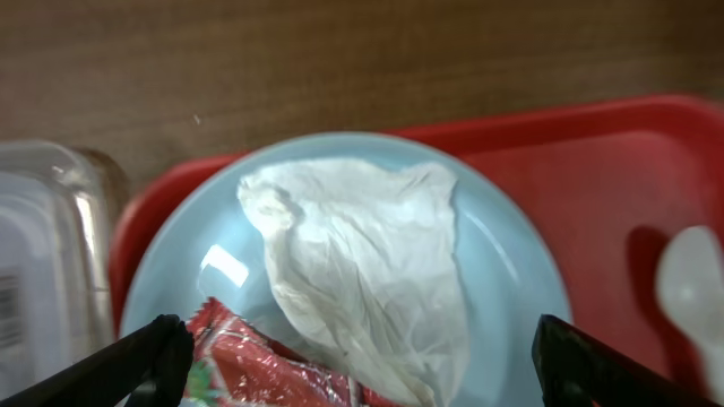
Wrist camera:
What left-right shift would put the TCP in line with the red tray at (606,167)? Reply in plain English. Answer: Best guess: 12.9 centimeters to the right.
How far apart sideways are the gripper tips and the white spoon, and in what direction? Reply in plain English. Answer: About 16.4 centimeters to the right, I think.
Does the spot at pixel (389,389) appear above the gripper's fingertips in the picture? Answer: No.
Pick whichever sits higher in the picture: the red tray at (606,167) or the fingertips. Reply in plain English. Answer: In the picture, the red tray at (606,167) appears higher than the fingertips.
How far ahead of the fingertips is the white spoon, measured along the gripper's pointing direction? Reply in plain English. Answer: 7.6 centimeters ahead.
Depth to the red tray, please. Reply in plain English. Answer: The red tray sits about 19.2 centimeters away.
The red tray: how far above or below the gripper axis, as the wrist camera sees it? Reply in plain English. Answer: You need 0.5 centimeters up.
